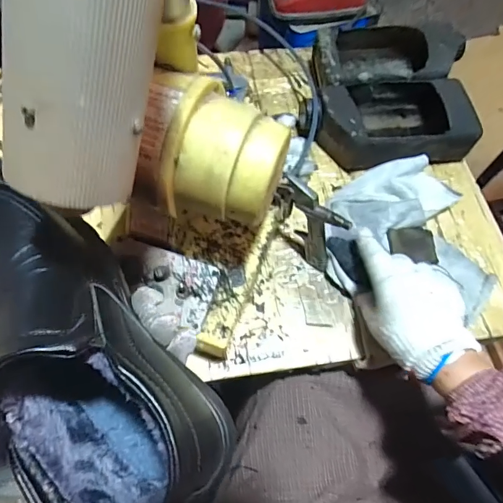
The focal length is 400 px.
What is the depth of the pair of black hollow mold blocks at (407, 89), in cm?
58.6
